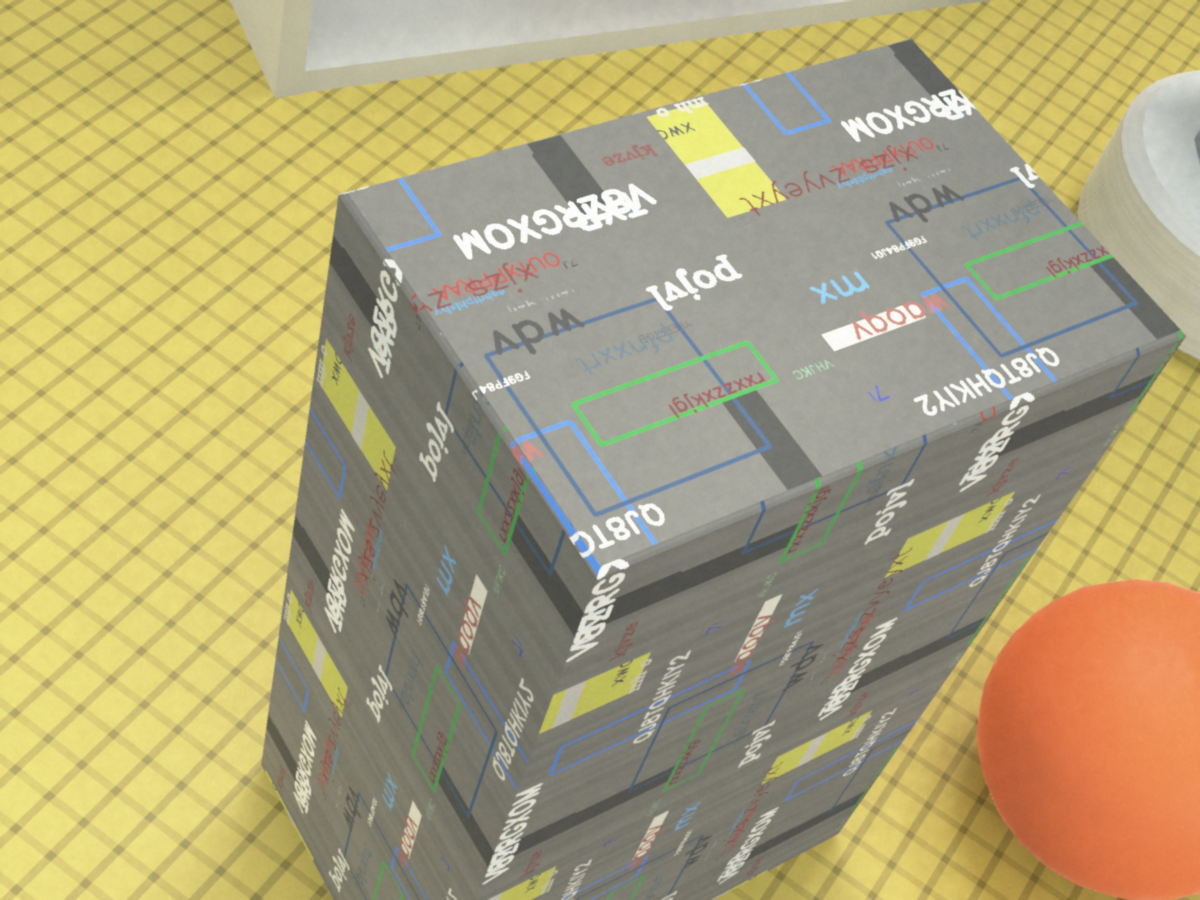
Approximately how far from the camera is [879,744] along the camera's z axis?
322 mm

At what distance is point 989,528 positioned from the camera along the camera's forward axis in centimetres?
26.1

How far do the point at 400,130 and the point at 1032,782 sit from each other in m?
0.225

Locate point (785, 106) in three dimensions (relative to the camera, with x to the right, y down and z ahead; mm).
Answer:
(26, -48, 253)

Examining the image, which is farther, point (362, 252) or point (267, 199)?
point (267, 199)

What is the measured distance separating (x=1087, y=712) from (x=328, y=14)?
0.856 feet

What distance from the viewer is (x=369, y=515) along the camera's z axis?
25.3 cm

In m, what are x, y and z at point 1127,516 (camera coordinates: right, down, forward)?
(0.123, 0.016, 0.428)

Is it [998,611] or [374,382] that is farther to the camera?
[998,611]

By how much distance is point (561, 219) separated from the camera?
231 millimetres

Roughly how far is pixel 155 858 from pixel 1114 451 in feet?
0.798

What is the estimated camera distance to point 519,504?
0.690 ft

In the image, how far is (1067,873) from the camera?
0.345m

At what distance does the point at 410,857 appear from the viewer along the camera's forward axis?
0.285 metres

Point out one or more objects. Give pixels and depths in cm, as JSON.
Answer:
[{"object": "box", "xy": [676, 481], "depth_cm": 20.9}]

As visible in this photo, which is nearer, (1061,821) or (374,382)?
(374,382)

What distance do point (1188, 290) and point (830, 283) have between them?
244 mm

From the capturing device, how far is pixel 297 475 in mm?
385
